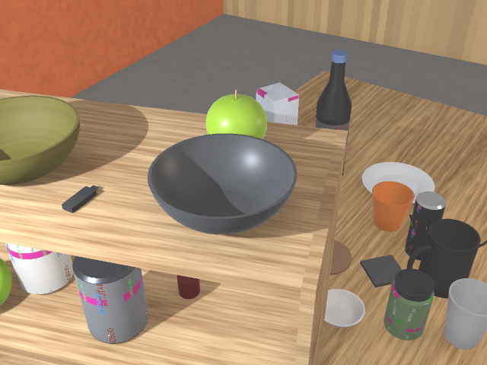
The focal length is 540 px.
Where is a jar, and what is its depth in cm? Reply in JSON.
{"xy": [409, 304], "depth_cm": 84.7}
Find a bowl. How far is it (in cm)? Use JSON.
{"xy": [343, 309], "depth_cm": 95.0}
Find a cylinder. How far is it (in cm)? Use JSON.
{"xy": [188, 287], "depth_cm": 69.5}
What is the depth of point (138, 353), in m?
0.640
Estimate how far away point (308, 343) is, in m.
0.506
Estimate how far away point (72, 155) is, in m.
0.638
